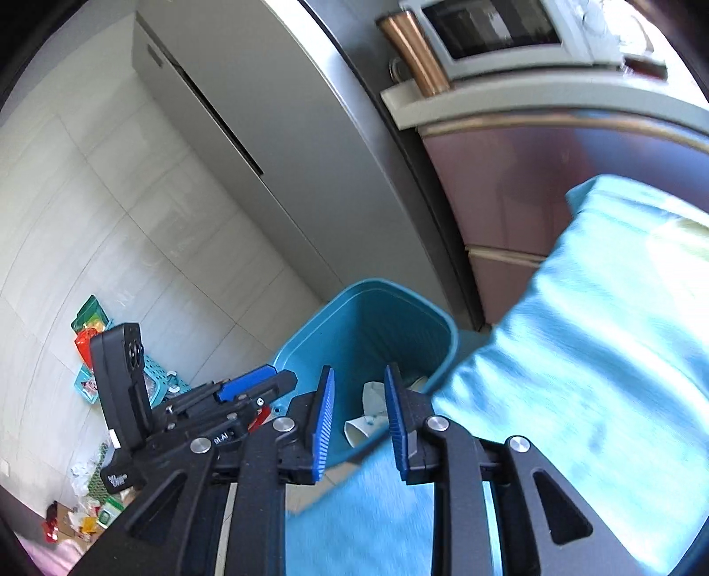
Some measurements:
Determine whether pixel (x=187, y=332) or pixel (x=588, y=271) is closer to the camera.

Pixel (x=588, y=271)

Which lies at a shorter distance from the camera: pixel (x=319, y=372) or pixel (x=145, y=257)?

Pixel (x=319, y=372)

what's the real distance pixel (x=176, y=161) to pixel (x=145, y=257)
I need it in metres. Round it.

0.46 meters

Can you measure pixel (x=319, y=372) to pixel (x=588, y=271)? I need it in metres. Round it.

0.34 meters

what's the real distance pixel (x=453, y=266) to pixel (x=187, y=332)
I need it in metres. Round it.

1.19 meters

